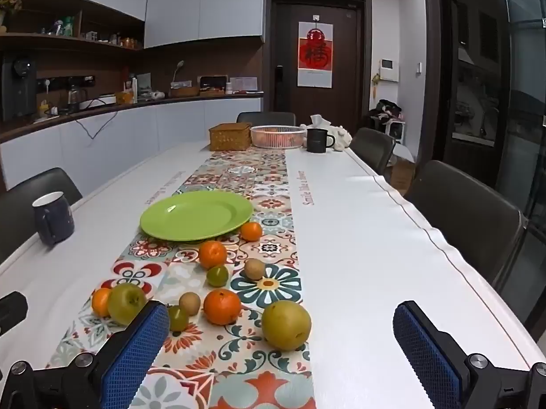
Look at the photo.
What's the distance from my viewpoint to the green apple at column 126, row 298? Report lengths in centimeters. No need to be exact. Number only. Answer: 25
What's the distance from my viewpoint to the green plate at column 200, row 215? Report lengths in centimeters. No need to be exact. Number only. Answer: 52
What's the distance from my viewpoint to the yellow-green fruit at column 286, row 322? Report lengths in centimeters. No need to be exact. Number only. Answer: 24
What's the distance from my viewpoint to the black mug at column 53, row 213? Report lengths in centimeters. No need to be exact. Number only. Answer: 39
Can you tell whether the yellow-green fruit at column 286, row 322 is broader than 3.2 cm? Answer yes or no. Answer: Yes
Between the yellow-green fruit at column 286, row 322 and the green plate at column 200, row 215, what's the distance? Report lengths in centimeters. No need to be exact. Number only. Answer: 34
